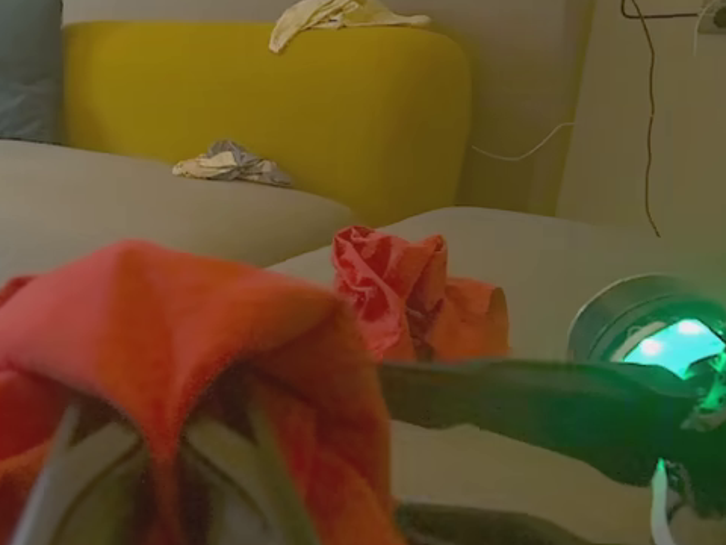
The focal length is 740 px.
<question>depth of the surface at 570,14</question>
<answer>Around 1.50 meters.</answer>
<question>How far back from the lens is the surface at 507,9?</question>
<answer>Around 1.52 meters.</answer>
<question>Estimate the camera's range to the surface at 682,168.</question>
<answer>Around 1.68 meters.</answer>
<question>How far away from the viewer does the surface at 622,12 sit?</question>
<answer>Around 1.67 meters.</answer>
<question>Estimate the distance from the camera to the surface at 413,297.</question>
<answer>Around 0.62 meters.</answer>
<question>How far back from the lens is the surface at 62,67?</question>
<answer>Around 1.68 meters.</answer>
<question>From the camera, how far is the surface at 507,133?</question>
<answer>Around 1.57 meters.</answer>
